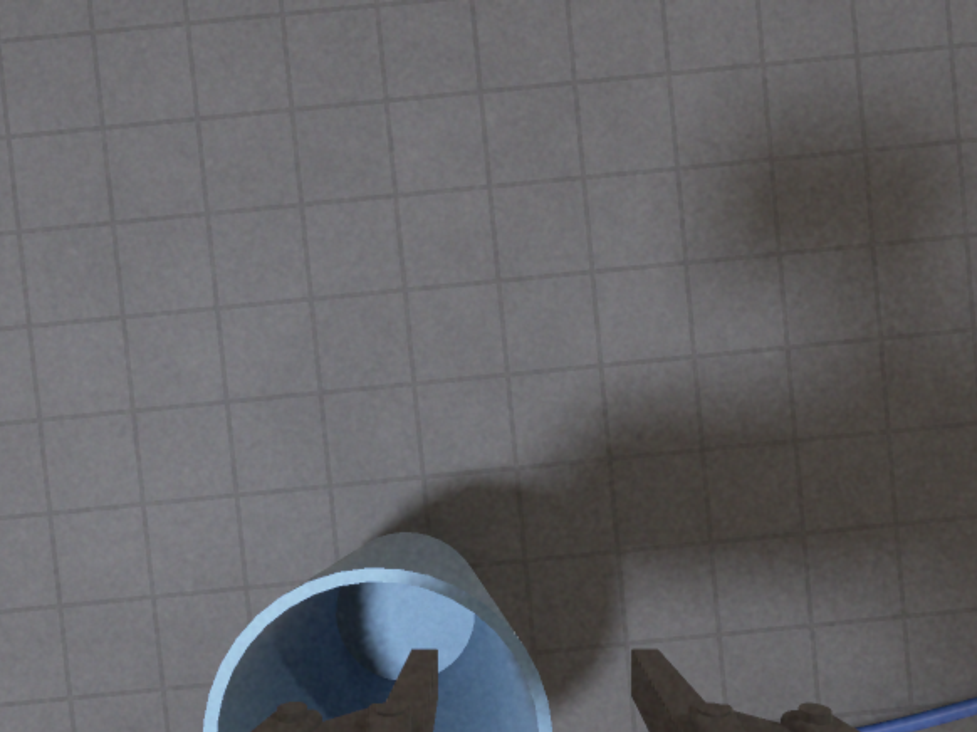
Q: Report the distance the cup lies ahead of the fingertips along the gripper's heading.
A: Approx. 4.6 in.
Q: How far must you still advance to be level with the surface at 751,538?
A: Approx. 4.9 in.
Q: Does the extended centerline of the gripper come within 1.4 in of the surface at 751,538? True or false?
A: False.
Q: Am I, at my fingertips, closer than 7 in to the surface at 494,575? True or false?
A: True.
